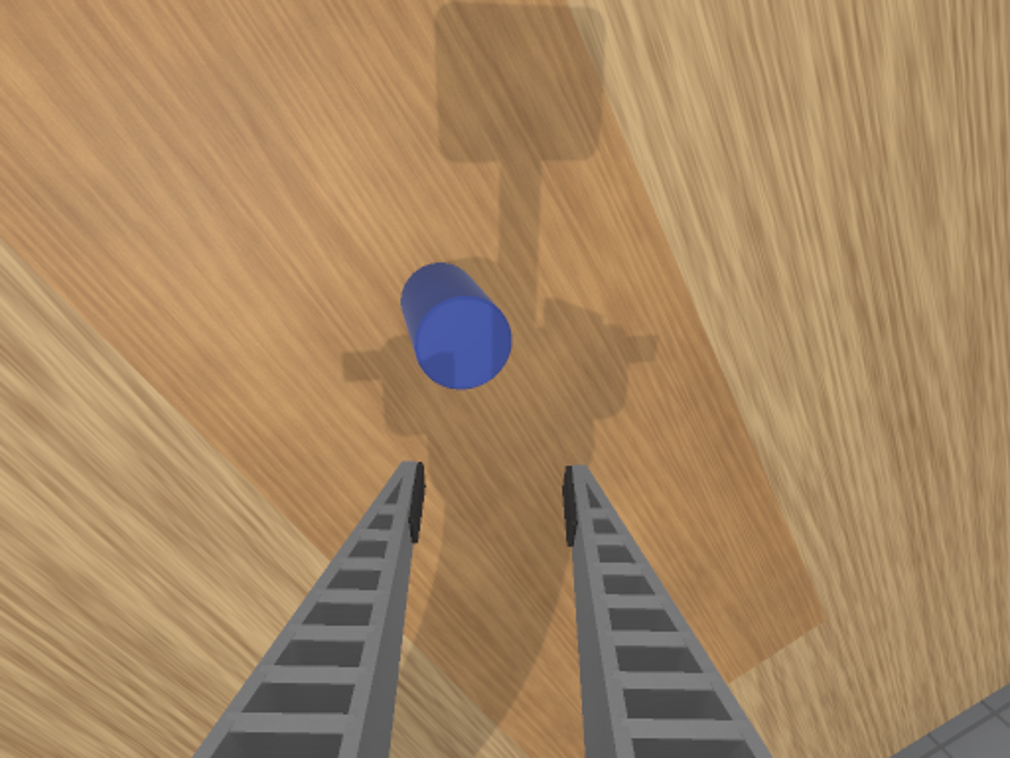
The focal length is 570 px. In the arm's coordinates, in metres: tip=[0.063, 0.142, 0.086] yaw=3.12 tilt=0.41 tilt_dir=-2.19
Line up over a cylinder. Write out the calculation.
Cylinder: at (454, 326)
Where the gripper would land: (447, 368)
Gap right in the image ≈ 0.002 m
Gap up in the image ≈ 0.014 m
Image right, in the arm's axes = (cos(yaw), sin(yaw)) = (cos(3.12), sin(3.12)) = (-1.000, 0.022)
Image up, in the arm's axes = (-sin(yaw), cos(yaw)) = (-0.022, -1.000)
Move = gap right × image right + gap up × image up = 0.002 × (-1.000, 0.022) + 0.014 × (-0.022, -1.000) = (-0.002, -0.014) m
Target = tip + move = (0.063, 0.142) + (-0.002, -0.014) = (0.061, 0.128) m
Length of the move = √((-0.002)² + (-0.014)²) = 0.014 m
Already lined up (within 0.02 m)? 0.014 < 0.02, so yes
